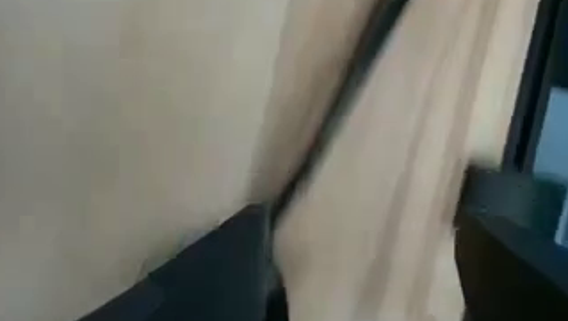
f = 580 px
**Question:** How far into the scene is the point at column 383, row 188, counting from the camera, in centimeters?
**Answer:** 20

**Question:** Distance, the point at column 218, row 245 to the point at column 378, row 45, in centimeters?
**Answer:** 11

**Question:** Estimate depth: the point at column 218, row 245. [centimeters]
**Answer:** 9

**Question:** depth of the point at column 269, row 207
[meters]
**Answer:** 0.17

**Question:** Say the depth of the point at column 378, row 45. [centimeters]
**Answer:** 18

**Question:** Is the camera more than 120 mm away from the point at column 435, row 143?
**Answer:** yep

